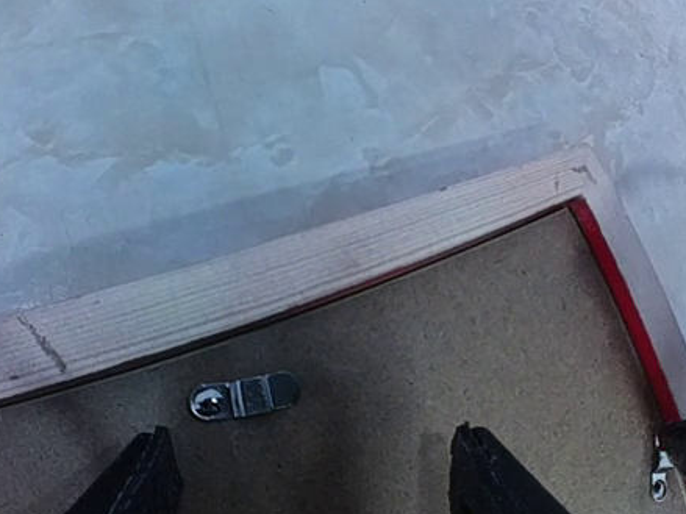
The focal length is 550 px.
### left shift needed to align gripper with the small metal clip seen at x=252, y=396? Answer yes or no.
yes

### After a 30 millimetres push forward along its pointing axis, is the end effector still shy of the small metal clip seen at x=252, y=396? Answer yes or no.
no

